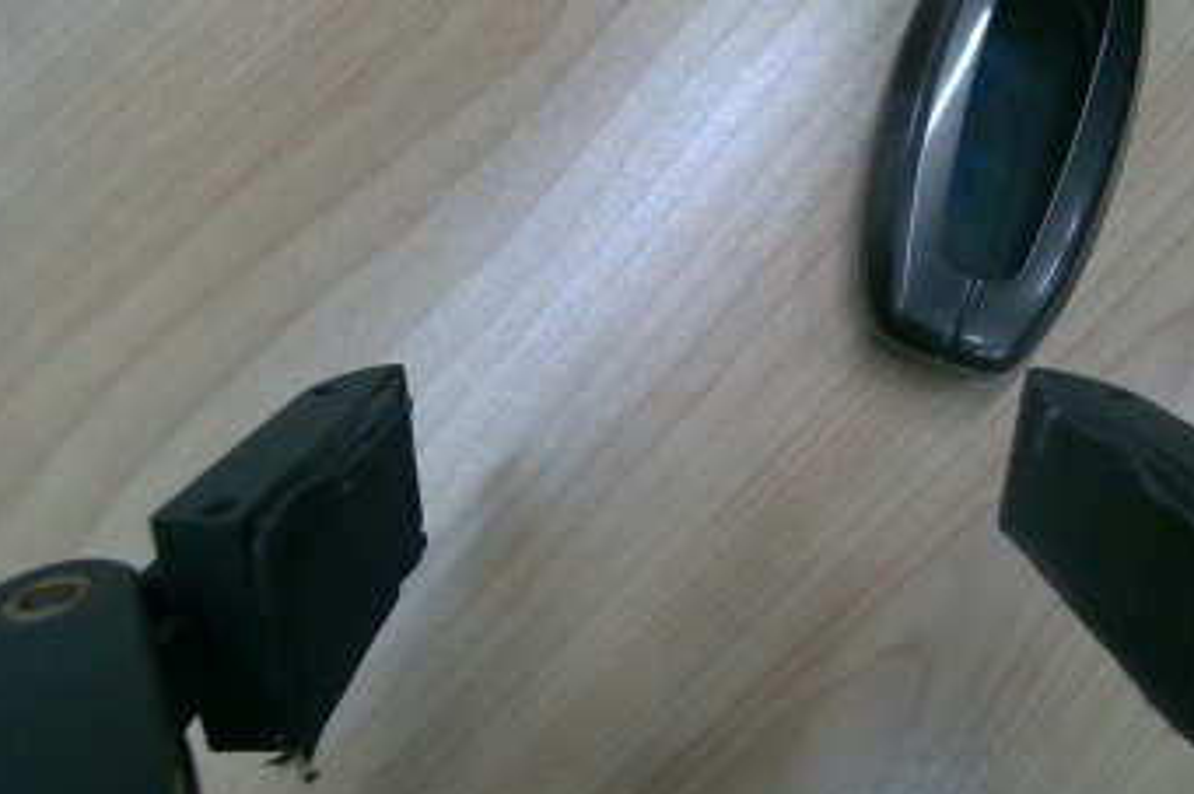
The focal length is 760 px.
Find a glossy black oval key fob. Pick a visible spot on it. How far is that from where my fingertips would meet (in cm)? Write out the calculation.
Where the fingertips would meet: at (733, 433), depth ≈ 11.2 cm
Glossy black oval key fob: at (1006, 106), depth ≈ 12.8 cm
Ahead = object depth - fingertip depth = 12.8 - 11.2 = 1.6 cm
Right of the fingertips ≈ 4.8 cm
Down from the fingertips ≈ -5.5 cm
Straight-line distance = √(ahead² + right² + down²) = √(1.6² + 4.8² + (-5.5)²) = 7.5 cm
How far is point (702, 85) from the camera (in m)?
0.14
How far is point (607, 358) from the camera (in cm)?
13.5
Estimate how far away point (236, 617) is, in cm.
6.6
